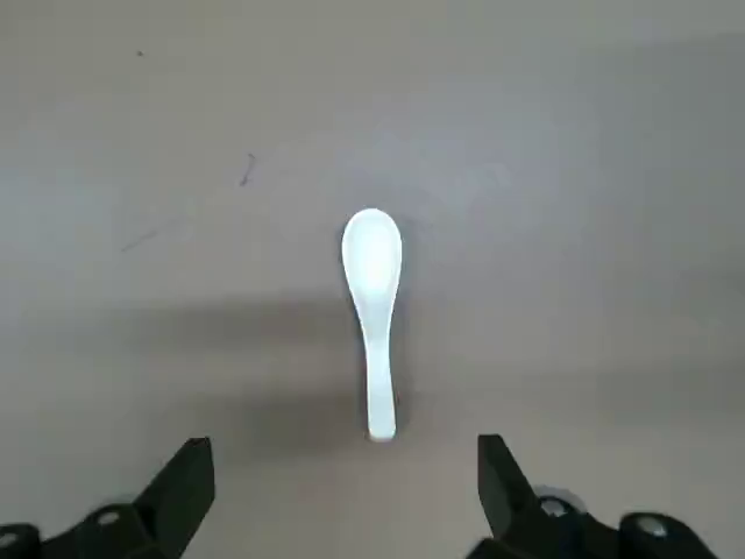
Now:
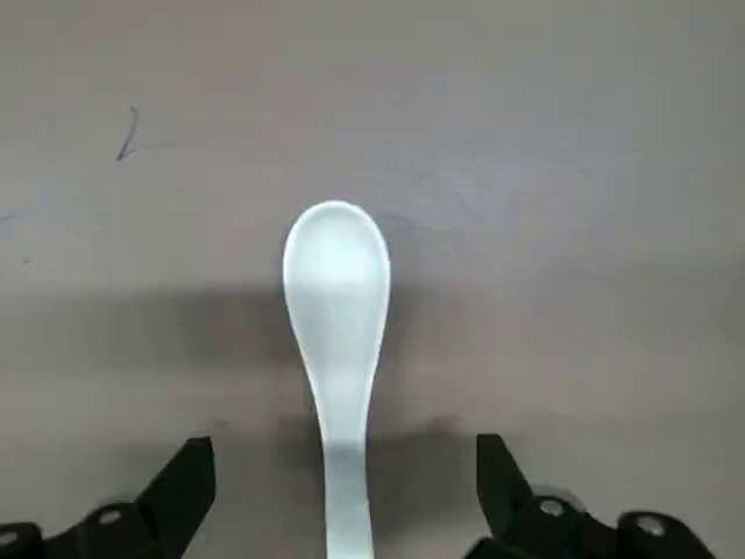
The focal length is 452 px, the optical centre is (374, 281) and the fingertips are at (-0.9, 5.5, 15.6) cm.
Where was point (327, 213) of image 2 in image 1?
[365, 218]
